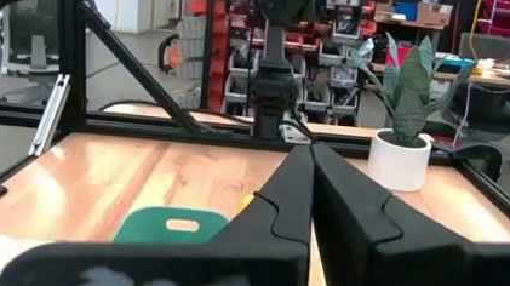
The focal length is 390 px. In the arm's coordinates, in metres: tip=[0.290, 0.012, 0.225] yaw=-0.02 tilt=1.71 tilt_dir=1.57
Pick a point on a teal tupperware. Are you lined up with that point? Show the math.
Teal tupperware: at (172, 226)
Spot straight below the gripper: below the picture
Gap right in the picture ≈ -0.098 m
Gap up in the picture ≈ 0.269 m
Picture right, in the arm's axes = (cos(yaw), sin(yaw)) = (cos(-0.02), sin(-0.02)) = (1.000, -0.020)
Picture up, in the arm's axes = (-sin(yaw), cos(yaw)) = (0.020, 1.000)
Move = gap right × picture right + gap up × picture up = -0.098 × (1.000, -0.020) + 0.269 × (0.020, 1.000) = (-0.093, 0.271) m
Target = tip + move = (0.290, 0.012) + (-0.093, 0.271) = (0.197, 0.283) m
Length of the move = √((-0.093)² + 0.271²) = 0.287 m
Lined up (within 0.02 m)? 0.287 ≥ 0.02, so no
